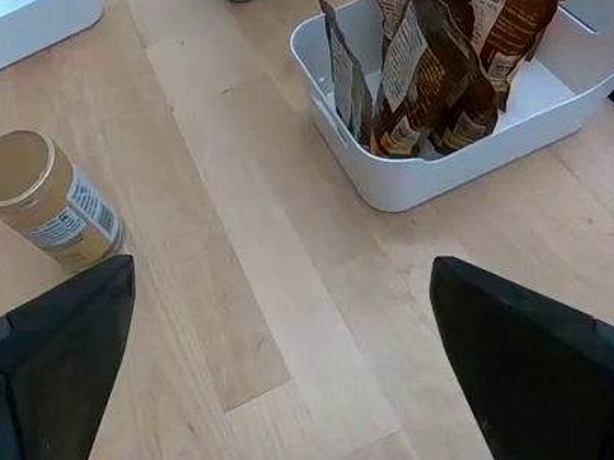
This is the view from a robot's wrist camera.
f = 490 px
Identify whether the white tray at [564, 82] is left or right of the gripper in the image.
Right, as far as I can tell.

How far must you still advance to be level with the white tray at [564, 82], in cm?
It's 27.4 centimeters.

